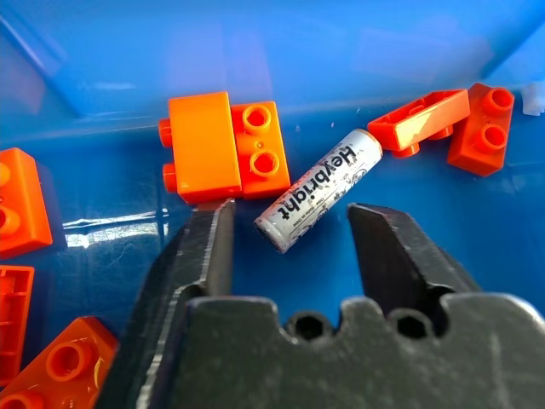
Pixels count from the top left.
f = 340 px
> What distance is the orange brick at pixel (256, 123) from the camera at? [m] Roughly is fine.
Around 0.11 m.
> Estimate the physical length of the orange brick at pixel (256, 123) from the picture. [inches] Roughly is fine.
1 in end to end.
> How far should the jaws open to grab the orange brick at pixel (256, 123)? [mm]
Close to 14 mm.
